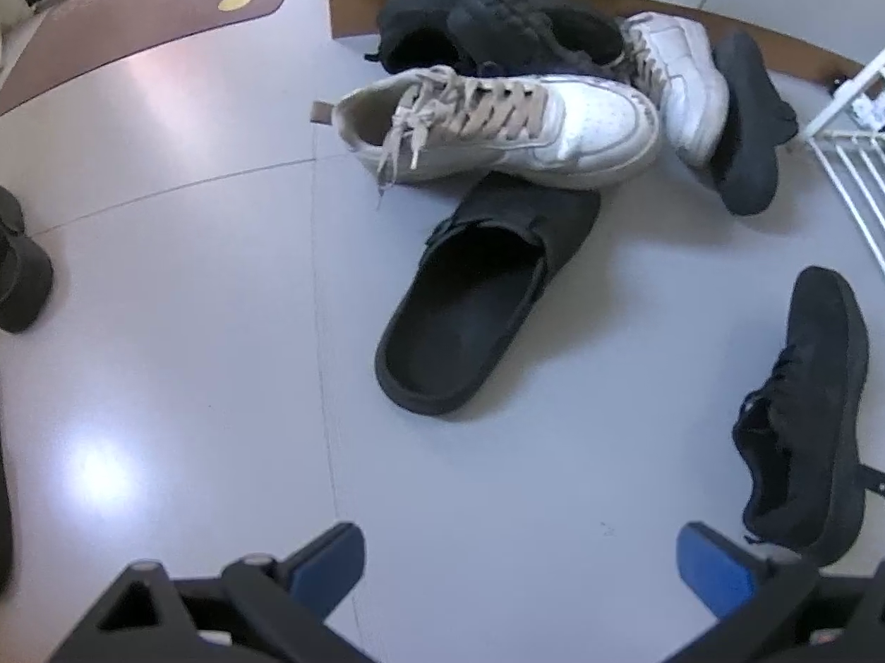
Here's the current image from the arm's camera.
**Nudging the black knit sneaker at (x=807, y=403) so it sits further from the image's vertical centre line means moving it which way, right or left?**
Right

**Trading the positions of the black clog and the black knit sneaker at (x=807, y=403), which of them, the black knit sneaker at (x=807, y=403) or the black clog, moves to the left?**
The black knit sneaker

